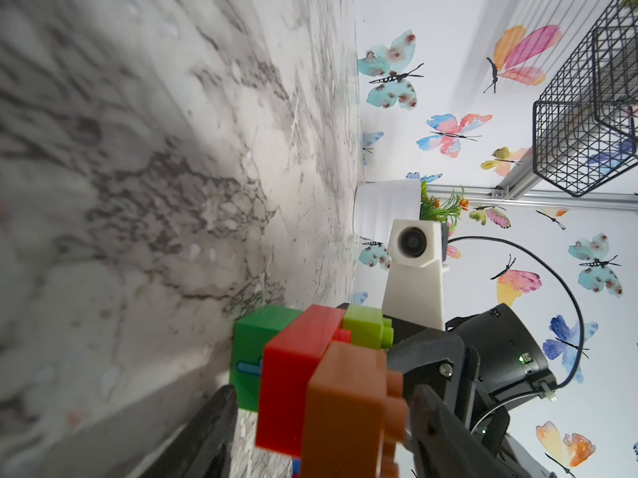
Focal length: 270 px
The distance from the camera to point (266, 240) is 13.7 centimeters.
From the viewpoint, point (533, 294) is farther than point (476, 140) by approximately 11.1 centimeters.
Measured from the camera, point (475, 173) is 68.5 centimeters away.
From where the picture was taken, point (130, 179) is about 6.1 centimeters away.
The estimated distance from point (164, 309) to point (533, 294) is 85.3 centimeters.
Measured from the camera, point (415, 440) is 8.7 centimeters away.
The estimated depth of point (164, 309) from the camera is 7.4 centimeters.
